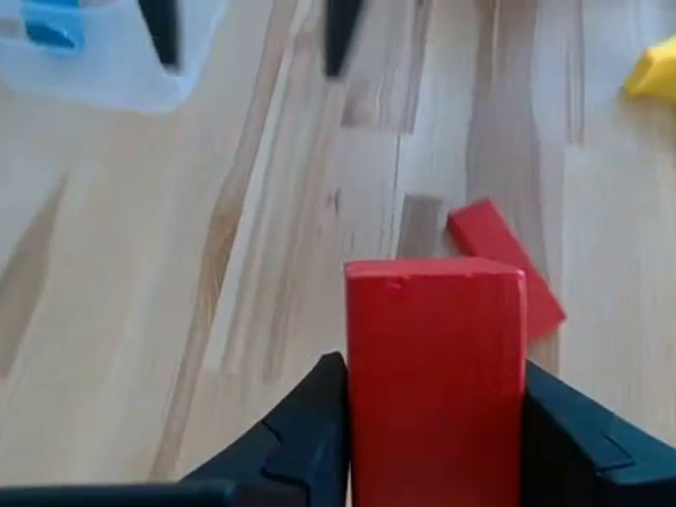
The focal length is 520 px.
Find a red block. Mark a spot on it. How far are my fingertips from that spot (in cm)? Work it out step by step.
Where the fingertips would meet: at (424, 376), depth ≈ 10.9 cm
Red block: at (436, 311), depth ≈ 8.2 cm
Forward = object depth - fingertip depth = 8.2 - 10.9 = -2.7 cm
Right of the fingertips ≈ -0.1 cm
Down from the fingertips ≈ -1.5 cm
Straight-line distance = √(forward² + right² + down²) = √((-2.7)² + (-0.1)² + (-1.5)²) = 3.1 cm
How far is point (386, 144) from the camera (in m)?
0.301
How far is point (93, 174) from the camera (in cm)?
29.3
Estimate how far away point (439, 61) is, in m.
0.322
